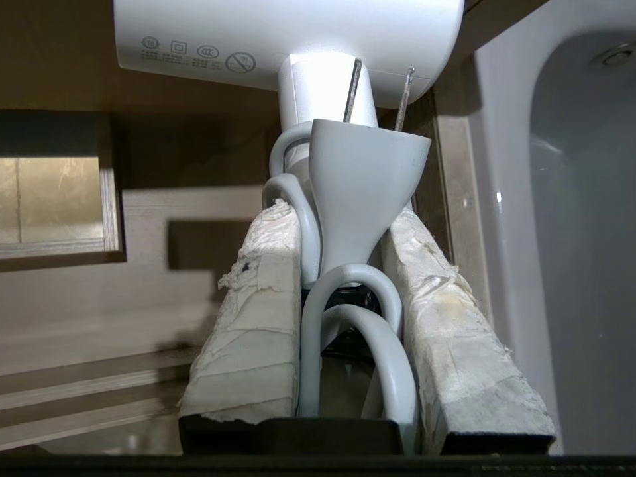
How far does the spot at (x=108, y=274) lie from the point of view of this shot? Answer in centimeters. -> Estimated at 57.5 centimeters.
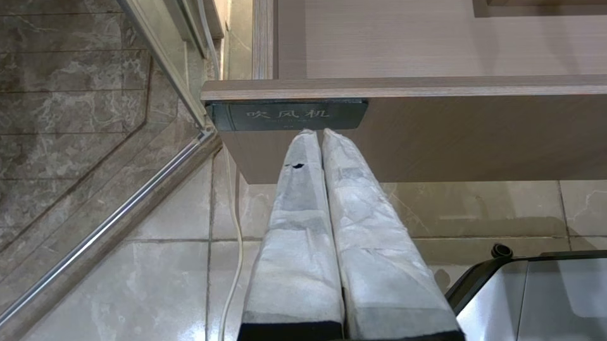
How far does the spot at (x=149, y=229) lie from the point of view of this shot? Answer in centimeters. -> Estimated at 51.8 centimeters.
